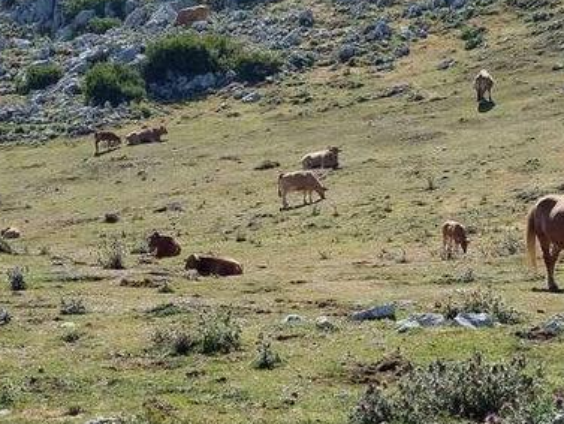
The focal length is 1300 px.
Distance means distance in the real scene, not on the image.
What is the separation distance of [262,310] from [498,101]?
45282 millimetres

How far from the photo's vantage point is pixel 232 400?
55.1 feet

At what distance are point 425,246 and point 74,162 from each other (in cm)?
3742

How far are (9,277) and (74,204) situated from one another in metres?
29.4

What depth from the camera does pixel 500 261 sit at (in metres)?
32.6

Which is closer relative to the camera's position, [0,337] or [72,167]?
[0,337]

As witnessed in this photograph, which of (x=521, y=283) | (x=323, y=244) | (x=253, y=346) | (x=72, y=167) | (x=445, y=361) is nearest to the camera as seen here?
(x=445, y=361)

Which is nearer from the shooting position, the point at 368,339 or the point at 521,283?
the point at 368,339

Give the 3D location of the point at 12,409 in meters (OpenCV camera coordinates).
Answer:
(-3.30, 2.42, 16.49)

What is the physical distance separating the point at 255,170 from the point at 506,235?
25986mm

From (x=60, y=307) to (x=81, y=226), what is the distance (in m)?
27.0

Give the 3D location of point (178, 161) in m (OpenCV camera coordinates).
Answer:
(-5.28, -2.63, 67.55)

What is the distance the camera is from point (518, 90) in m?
70.0

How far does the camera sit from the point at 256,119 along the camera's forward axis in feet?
251

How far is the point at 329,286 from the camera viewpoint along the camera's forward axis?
3021 cm

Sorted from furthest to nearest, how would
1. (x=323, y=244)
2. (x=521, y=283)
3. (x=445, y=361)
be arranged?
(x=323, y=244), (x=521, y=283), (x=445, y=361)

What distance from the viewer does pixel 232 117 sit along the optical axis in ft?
258

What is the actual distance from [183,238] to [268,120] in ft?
96.8

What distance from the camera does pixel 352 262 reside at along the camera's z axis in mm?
35341

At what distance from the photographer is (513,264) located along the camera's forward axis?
3195cm

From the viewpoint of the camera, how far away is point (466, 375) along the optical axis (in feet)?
49.6

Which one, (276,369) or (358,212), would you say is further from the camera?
(358,212)

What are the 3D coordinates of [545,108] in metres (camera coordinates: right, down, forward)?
(13.37, -5.24, 65.16)
